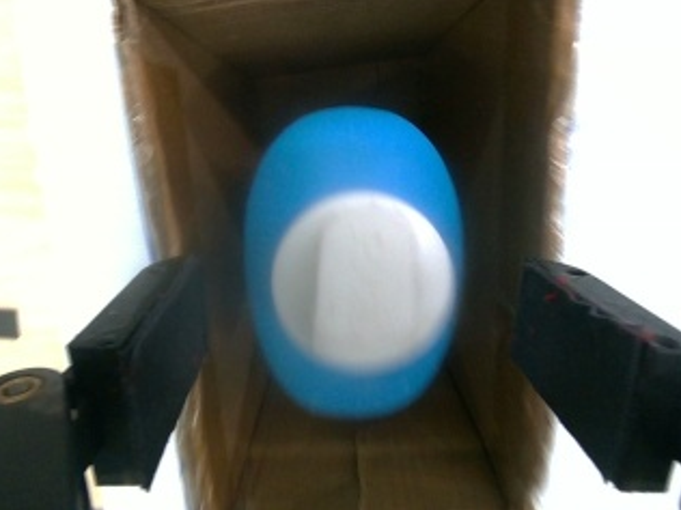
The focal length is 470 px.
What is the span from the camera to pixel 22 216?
0.296m

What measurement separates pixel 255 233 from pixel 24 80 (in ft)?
0.844

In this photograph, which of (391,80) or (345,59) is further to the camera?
(391,80)

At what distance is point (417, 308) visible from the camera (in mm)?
100

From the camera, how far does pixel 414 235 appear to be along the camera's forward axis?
0.096 meters

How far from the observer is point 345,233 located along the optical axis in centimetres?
9.7

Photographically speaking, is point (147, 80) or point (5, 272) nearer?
point (147, 80)

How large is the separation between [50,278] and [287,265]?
10.96 inches

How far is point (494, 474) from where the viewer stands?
14.7cm

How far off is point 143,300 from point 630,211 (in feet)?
0.913

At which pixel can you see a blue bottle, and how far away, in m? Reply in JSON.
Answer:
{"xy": [352, 259], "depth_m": 0.097}

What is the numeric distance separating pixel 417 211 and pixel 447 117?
0.118 metres

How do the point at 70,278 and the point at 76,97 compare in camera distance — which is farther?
the point at 70,278

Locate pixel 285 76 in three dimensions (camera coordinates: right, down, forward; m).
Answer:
(-0.030, -0.095, 0.248)

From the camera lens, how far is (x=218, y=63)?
0.179 meters

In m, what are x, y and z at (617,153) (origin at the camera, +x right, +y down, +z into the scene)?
(0.151, -0.056, 0.264)

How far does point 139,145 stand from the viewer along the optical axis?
0.363 ft

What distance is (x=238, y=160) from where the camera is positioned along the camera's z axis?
0.643 ft
